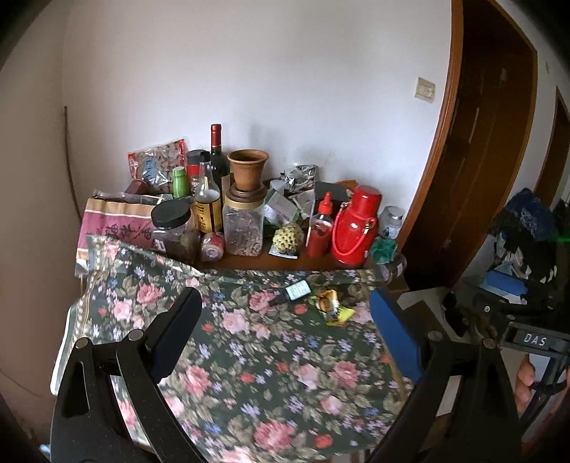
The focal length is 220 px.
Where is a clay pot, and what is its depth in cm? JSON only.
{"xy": [248, 171], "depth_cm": 40.9}
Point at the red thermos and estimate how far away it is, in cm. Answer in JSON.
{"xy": [355, 228], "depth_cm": 45.5}
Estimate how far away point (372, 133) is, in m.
0.650
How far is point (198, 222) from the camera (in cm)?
51.8
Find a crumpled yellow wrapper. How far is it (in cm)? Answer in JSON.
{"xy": [331, 307], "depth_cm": 40.9}
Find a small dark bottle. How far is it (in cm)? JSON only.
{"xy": [294, 292], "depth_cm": 40.3}
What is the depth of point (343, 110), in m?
0.600
